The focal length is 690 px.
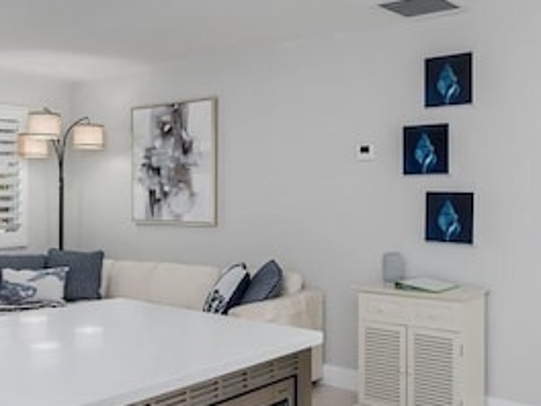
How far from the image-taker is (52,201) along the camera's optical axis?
653cm

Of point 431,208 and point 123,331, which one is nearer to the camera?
point 123,331

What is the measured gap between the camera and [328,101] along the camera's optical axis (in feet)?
15.8

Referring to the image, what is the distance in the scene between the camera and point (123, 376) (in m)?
1.54

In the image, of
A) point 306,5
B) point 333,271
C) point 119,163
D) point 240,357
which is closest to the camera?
point 240,357

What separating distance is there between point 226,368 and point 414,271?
2.90 metres

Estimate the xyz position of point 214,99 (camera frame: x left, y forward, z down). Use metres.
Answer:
(0.44, 5.42, -0.79)

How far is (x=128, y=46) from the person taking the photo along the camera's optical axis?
5.08m

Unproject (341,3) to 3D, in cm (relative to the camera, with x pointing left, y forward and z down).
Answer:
(-40, 400, -112)

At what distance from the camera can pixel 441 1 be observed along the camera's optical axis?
396 centimetres

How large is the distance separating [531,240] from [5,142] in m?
4.52

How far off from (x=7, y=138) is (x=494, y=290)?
4387mm

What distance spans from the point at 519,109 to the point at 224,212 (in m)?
2.35

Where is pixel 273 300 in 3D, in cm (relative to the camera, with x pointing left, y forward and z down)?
(-2, 436, 63)

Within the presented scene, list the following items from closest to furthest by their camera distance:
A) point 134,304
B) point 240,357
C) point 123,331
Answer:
point 240,357
point 123,331
point 134,304

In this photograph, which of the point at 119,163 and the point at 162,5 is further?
the point at 119,163

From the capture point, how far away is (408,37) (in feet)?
14.6

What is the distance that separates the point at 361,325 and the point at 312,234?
0.94 m

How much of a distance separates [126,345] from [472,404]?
261cm

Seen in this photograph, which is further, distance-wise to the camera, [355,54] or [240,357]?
[355,54]

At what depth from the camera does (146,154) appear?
5.93 m

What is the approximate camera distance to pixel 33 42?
4.97 meters

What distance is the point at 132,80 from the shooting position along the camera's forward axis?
240 inches
